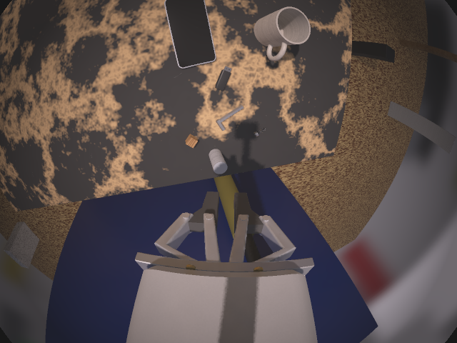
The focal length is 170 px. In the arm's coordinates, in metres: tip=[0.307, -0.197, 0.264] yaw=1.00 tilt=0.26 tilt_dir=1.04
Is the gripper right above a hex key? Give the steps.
Hex key: at (227, 116)
Where the gripper would land: (197, 112)
Gap right in the image ≈ 0.064 m
Gap up in the image ≈ -0.011 m
Image right, in the arm's axes = (cos(yaw), sin(yaw)) = (cos(1.00), sin(1.00)) = (0.540, 0.841)
Image up, in the arm's axes = (-sin(yaw), cos(yaw)) = (-0.841, 0.540)
Move = gap right × image right + gap up × image up = 0.064 × (0.540, 0.841) + (-0.011) × (-0.841, 0.540) = (0.044, 0.048) m
New position = tip + move = (0.307, -0.197) + (0.044, 0.048) = (0.351, -0.149) m
Distance to move = √(0.044² + 0.048²) = 0.065 m
Lined up (within 0.02 m)? 0.065 ≥ 0.02, so no
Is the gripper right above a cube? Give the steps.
Cube: at (191, 141)
Where the gripper would land: (197, 112)
Gap right in the image ≈ -0.015 m
Gap up in the image ≈ -0.057 m
Image right, in the arm's axes = (cos(yaw), sin(yaw)) = (cos(1.00), sin(1.00)) = (0.540, 0.841)
Image up, in the arm's axes = (-sin(yaw), cos(yaw)) = (-0.841, 0.540)
Move = gap right × image right + gap up × image up = -0.015 × (0.540, 0.841) + (-0.057) × (-0.841, 0.540) = (0.040, -0.043) m
New position = tip + move = (0.307, -0.197) + (0.040, -0.043) = (0.347, -0.240) m
Distance to move = √(0.040² + (-0.043)²) = 0.059 m
Lined up (within 0.02 m)? 0.059 ≥ 0.02, so no
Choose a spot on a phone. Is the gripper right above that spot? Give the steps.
Phone: at (190, 32)
Where the gripper would land: (197, 112)
Gap right in the image ≈ -0.013 m
Gap up in the image ≈ 0.168 m
Image right, in the arm's axes = (cos(yaw), sin(yaw)) = (cos(1.00), sin(1.00)) = (0.540, 0.841)
Image up, in the arm's axes = (-sin(yaw), cos(yaw)) = (-0.841, 0.540)
Move = gap right × image right + gap up × image up = -0.013 × (0.540, 0.841) + 0.168 × (-0.841, 0.540) = (-0.148, 0.080) m
New position = tip + move = (0.307, -0.197) + (-0.148, 0.080) = (0.159, -0.117) m
Distance to move = √((-0.148)² + 0.080²) = 0.168 m
Lined up (within 0.02 m)? 0.168 ≥ 0.02, so no
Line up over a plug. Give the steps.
Plug: at (223, 78)
Where the gripper would land: (197, 112)
Gap right in the image ≈ 0.053 m
Gap up in the image ≈ 0.071 m
Image right, in the arm's axes = (cos(yaw), sin(yaw)) = (cos(1.00), sin(1.00)) = (0.540, 0.841)
Image up, in the arm's axes = (-sin(yaw), cos(yaw)) = (-0.841, 0.540)
Move = gap right × image right + gap up × image up = 0.053 × (0.540, 0.841) + 0.071 × (-0.841, 0.540) = (-0.031, 0.083) m
New position = tip + move = (0.307, -0.197) + (-0.031, 0.083) = (0.276, -0.114) m
Distance to move = √((-0.031)² + 0.083²) = 0.089 m
Lined up before the move (within 0.02 m)? 0.089 ≥ 0.02, so no
